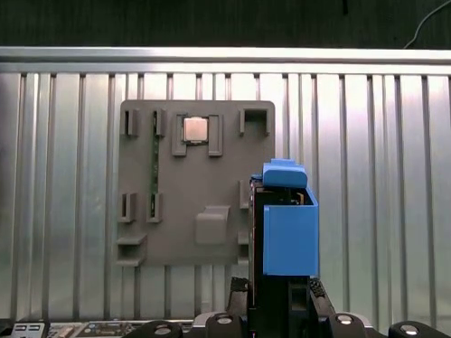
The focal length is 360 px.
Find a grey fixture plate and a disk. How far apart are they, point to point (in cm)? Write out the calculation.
Grey fixture plate: pixel (197, 182), depth ≈ 46.9 cm
Disk: pixel (195, 130), depth ≈ 46.5 cm
Offset across the image ≈ 6.7 cm
Depth offset = 46.9 - 46.5 = 0.4 cm
Straight-line distance = √(offset across the image² + depth offset²) = √(6.7² + 0.4²) = 6.7 cm
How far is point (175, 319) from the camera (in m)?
0.460
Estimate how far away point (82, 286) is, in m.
0.461
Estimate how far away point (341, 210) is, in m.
0.483
